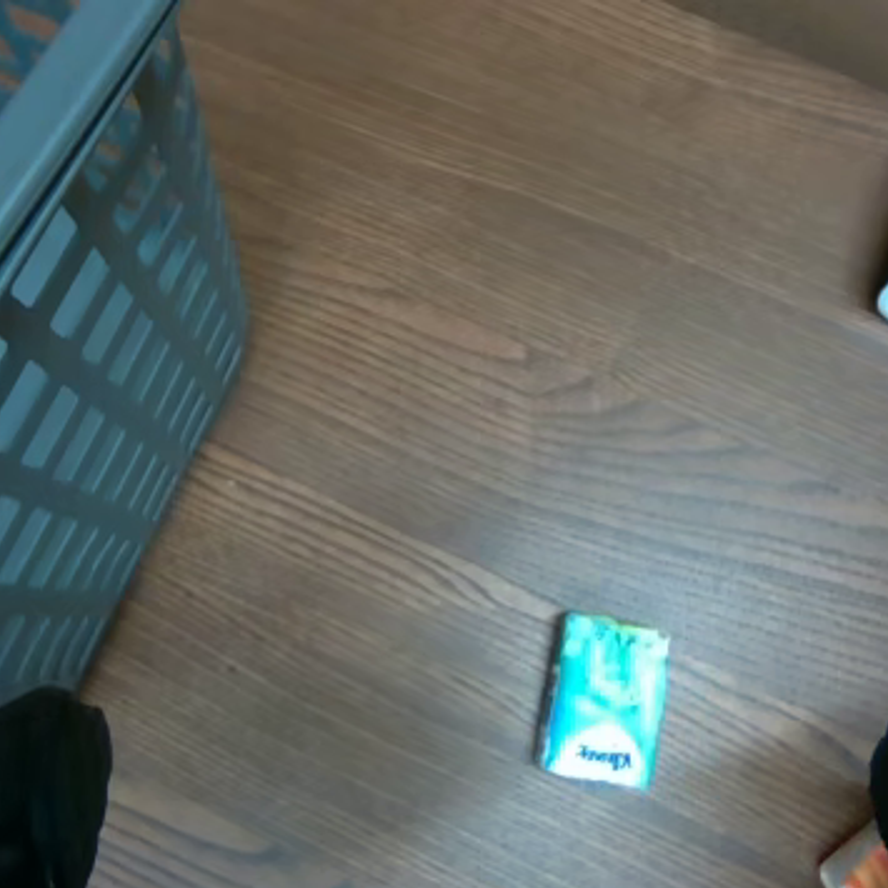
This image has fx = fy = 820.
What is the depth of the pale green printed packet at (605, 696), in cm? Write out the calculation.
Actual span ≈ 7.4 cm
Edges: (593, 778), (617, 620)
Apparent span = sqrt((617 - 593)^2 + (778 - 620)^2) = 160 px
Depth = focal length * actual span / apparent span = 820 * 7.4 / 160 = 37.9 cm
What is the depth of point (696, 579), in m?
0.428
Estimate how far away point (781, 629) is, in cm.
42.4
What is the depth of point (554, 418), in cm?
44.6
